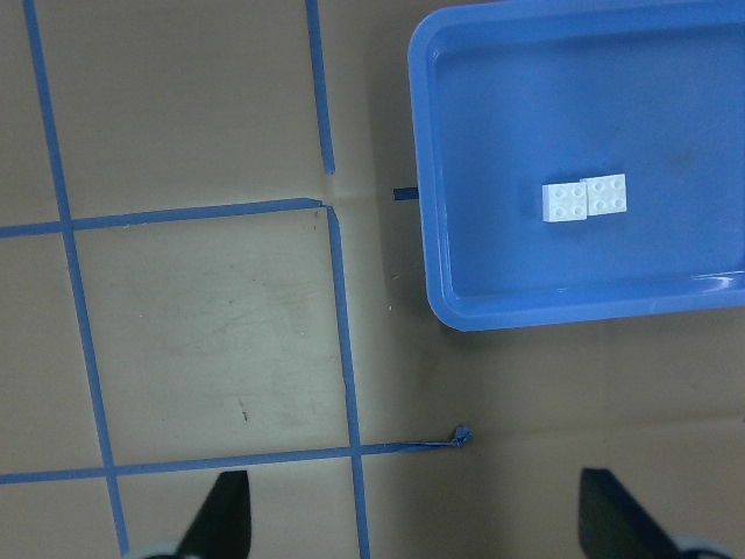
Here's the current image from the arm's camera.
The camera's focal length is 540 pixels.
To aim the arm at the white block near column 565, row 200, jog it 15 cm right and 9 cm up.
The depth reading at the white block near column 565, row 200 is 46 cm.
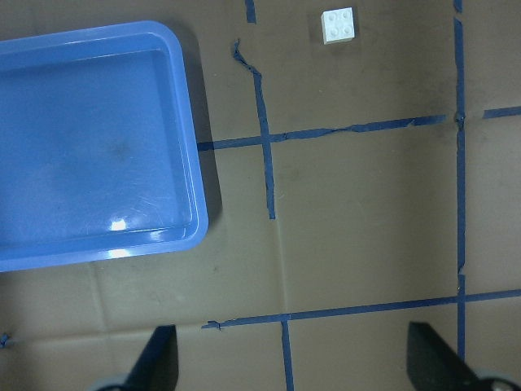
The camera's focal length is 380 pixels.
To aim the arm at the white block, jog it 7 cm right and 22 cm up.
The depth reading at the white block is 42 cm.
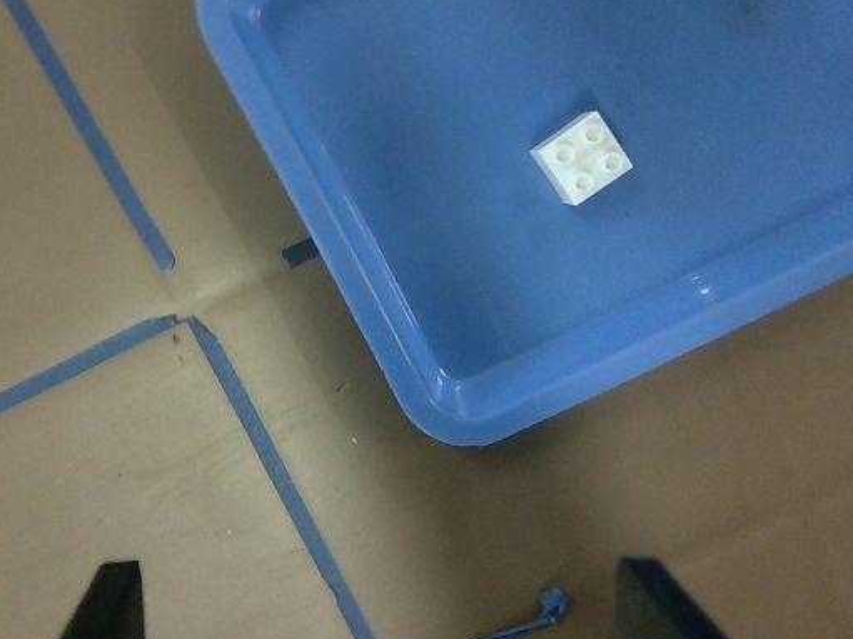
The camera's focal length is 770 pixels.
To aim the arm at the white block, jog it 11 cm right and 10 cm up.
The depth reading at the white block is 36 cm.
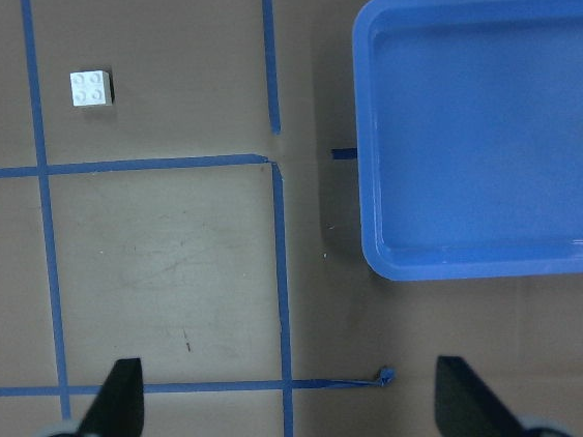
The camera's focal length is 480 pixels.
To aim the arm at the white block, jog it 17 cm left and 12 cm up.
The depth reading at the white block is 47 cm.
